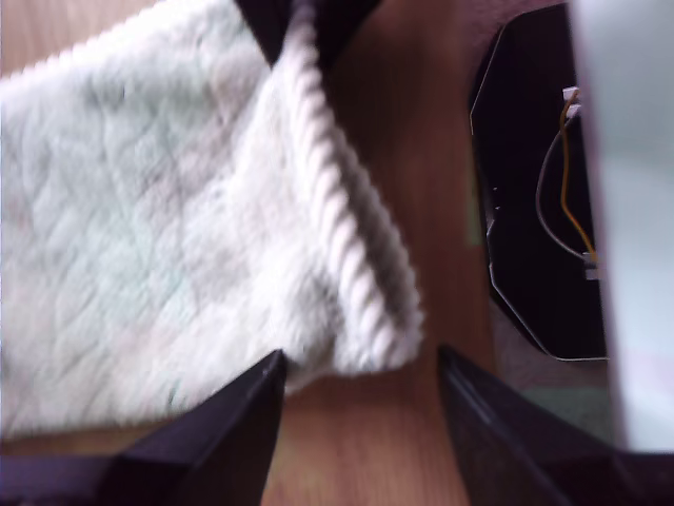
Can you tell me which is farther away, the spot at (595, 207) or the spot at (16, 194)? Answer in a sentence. Given the spot at (595, 207) and the spot at (16, 194), the farther one from the lens is the spot at (16, 194).
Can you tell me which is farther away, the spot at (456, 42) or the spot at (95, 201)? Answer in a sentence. Given the spot at (456, 42) and the spot at (95, 201), the farther one from the lens is the spot at (95, 201).
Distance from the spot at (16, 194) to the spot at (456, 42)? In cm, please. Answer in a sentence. A straight line from the spot at (456, 42) to the spot at (16, 194) would be 16.4 centimeters long.
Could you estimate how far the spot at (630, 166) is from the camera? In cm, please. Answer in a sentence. The camera's distance to the spot at (630, 166) comes out to 13.3 centimeters.
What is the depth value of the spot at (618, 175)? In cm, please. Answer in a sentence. The estimated depth of the spot at (618, 175) from the camera is 13.4 centimeters.
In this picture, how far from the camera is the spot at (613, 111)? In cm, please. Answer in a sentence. Relative to the camera, the spot at (613, 111) sits at a depth of 13.2 centimeters.
